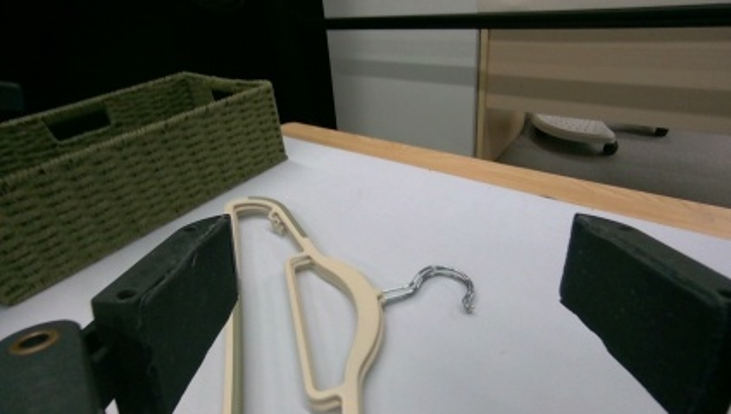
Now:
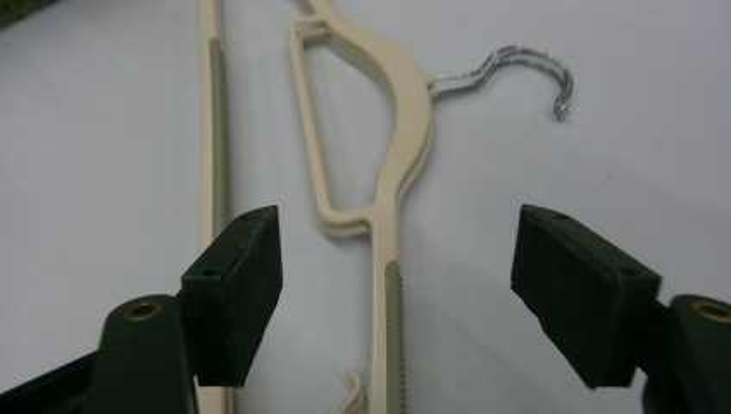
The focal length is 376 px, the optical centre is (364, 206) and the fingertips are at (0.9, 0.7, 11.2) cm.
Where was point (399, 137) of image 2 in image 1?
[360, 332]
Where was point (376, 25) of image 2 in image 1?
[344, 254]
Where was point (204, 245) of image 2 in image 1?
out of view
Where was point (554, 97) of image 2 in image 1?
[462, 297]
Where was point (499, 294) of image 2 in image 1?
out of view
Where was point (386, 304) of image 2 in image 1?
out of view
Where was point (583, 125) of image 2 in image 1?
[484, 315]
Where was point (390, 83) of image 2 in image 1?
[353, 295]
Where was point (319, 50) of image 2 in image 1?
[306, 274]
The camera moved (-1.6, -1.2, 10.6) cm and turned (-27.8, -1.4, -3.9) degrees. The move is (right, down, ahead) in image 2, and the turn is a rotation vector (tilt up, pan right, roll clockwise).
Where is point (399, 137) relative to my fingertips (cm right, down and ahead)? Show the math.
Match in image 1: (360, 332)
Lens distortion: small
With the camera's turn undone = (360, 332) rotated by (27.8, 1.4, 3.9) degrees = (367, 145)
Disparity in x = 367 - 399 = -32 px
Pixels from centre = 367 - 364 = 3 px
Depth = (focal length × move right - pixels from centre × move ahead) / disparity = (376 × (-1.6) - 3 × 10.6) / (-32) = (-601.6 - 31.8) / (-32) = -633.4 / (-32) = 19.8 cm
Right of the camera = (x - centre x) × depth / focal length = (399 - 364) × 19.8 / 376 = 1.8 cm
Down from the camera = (y - centre y) × depth / focal length = (137 - 206) × 19.8 / 376 = -3.6 cm
From the fingertips = (right, down, depth) - fingertips = (1.8, -3.6, 19.8) - (0.9, 0.7, 11.2) = (0.9, -4.3, 8.6) cm
Would the fingertips close on that exact spot? no
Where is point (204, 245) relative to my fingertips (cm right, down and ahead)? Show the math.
Match in image 1: out of view, so can't triangulate
Depth ≈ 18.2 cm
Right of the camera = (x - centre x) × depth / focal length = (204 - 364) × 18.2 / 376 = -7.7 cm
Down from the camera = (y - centre y) × depth / focal length = (245 - 206) × 18.2 / 376 = 1.9 cm
From the fingertips = (right, down, depth) - fingertips = (-7.7, 1.9, 18.2) - (0.9, 0.7, 11.2) = (-8.6, 1.2, 7.0) cm
Would the fingertips close on that exact spot? no
